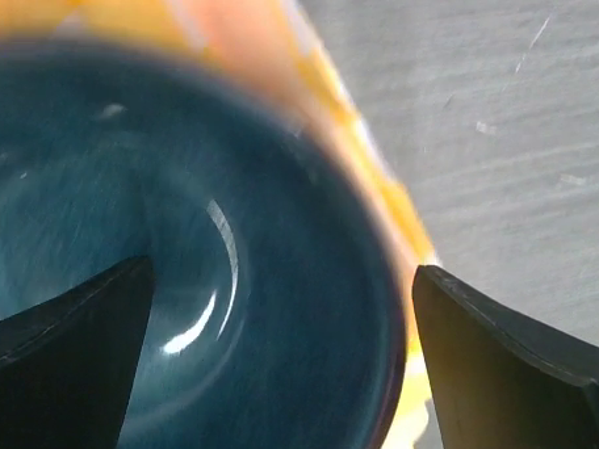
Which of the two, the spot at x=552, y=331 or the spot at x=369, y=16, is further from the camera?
That's the spot at x=369, y=16.

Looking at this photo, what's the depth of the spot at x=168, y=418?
The depth is 16 centimeters.

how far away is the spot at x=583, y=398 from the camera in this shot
The camera is 7 centimeters from the spot at x=583, y=398.

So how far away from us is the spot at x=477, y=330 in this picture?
It's about 10 centimeters away.

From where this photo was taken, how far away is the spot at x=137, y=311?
Around 14 centimeters.

